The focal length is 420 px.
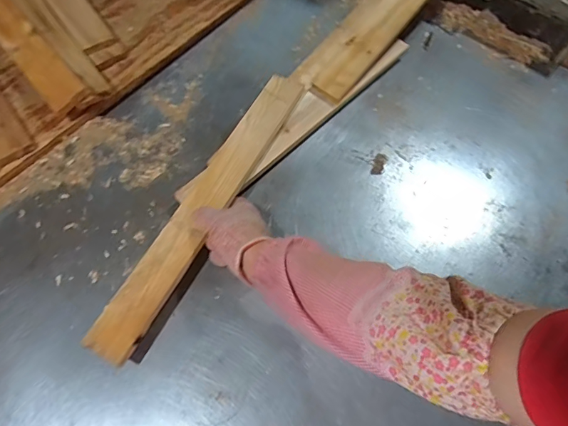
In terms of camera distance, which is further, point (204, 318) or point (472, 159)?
point (472, 159)

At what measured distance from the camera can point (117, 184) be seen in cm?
64.3

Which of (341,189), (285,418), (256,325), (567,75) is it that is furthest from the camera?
(567,75)

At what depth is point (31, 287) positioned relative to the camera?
0.570 metres

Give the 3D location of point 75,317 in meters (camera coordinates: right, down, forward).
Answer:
(-0.278, 0.139, 0.559)

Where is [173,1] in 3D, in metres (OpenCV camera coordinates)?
(-0.212, -0.407, 0.807)

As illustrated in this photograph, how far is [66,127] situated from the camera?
0.667 meters

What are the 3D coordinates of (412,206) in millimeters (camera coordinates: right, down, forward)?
(196, -9, 640)

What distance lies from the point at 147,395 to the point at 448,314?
397 mm

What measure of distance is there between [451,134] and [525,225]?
181 millimetres

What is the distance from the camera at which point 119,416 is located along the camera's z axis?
518 millimetres

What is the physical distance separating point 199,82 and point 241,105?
9.1 centimetres

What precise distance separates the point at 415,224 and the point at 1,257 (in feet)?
1.934

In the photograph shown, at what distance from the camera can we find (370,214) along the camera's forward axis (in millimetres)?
637

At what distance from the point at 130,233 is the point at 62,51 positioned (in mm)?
333

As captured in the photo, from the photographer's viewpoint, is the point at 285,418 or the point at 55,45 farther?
the point at 55,45

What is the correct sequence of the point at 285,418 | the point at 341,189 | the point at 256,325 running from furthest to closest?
the point at 341,189 > the point at 256,325 > the point at 285,418

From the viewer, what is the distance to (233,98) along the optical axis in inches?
28.36

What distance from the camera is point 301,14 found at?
2.682 feet

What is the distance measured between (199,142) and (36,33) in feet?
1.075

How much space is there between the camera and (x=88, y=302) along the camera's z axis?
568mm

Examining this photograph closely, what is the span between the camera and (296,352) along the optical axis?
552 mm
